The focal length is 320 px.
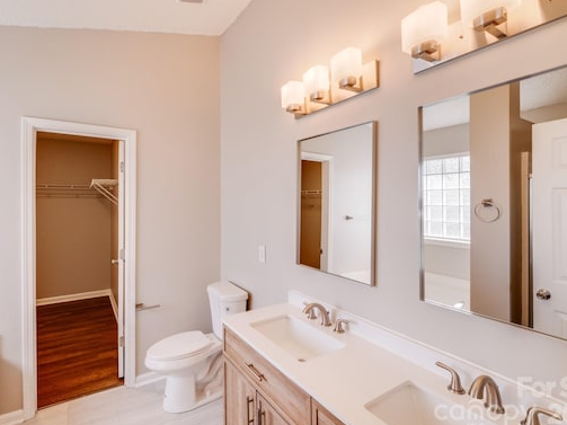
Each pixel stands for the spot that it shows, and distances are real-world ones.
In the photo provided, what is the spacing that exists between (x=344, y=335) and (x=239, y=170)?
1539 millimetres

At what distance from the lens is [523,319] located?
1.00 m

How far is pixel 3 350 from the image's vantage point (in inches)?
82.3

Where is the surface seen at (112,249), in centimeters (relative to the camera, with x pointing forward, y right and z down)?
(463, -255, 55)

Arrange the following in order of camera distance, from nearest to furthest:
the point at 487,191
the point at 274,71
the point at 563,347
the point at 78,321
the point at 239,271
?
the point at 563,347 < the point at 487,191 < the point at 274,71 < the point at 239,271 < the point at 78,321

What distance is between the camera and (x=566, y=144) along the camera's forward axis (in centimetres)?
92

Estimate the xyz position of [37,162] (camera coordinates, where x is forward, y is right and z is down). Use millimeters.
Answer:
(4164, -3349, -678)

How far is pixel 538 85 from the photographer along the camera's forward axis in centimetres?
95

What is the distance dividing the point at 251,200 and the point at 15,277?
5.59 feet

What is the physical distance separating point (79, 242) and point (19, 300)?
2.72 m

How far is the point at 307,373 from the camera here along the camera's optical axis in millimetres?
1194

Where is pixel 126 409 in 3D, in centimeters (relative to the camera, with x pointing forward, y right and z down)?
(230, -114, 142)

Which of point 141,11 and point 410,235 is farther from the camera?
point 141,11

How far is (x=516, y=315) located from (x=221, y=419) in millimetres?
2027

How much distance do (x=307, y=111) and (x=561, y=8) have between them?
1102 millimetres

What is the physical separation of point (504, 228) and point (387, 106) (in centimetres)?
66

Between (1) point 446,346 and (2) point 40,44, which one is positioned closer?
(1) point 446,346

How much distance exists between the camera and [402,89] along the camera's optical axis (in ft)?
4.33

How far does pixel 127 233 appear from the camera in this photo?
2486mm

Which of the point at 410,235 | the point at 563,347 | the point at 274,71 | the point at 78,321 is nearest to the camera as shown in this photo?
the point at 563,347

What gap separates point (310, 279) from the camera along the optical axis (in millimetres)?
1863

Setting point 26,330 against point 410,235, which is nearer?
point 410,235

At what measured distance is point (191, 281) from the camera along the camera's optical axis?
2.79 m
